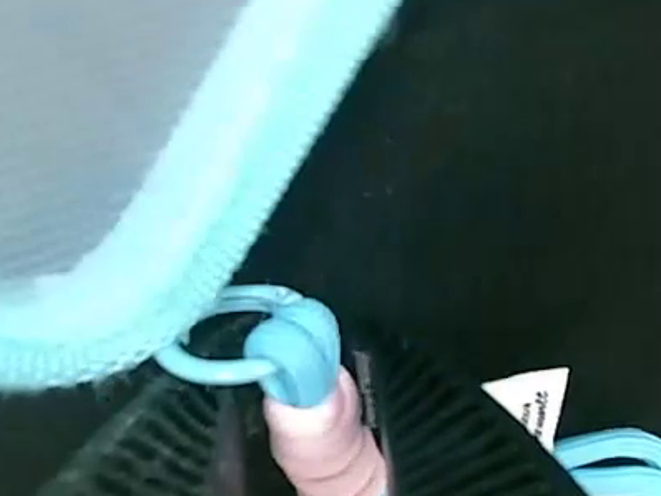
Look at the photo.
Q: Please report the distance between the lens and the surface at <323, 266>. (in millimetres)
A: 134 millimetres
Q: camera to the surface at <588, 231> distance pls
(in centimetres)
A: 14.5 centimetres
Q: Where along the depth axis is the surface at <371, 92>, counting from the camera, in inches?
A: 5.0 inches
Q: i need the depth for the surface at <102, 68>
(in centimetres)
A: 11.6 centimetres
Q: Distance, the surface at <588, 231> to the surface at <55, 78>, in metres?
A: 0.099 metres
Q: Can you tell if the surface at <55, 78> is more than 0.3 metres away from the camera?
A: No
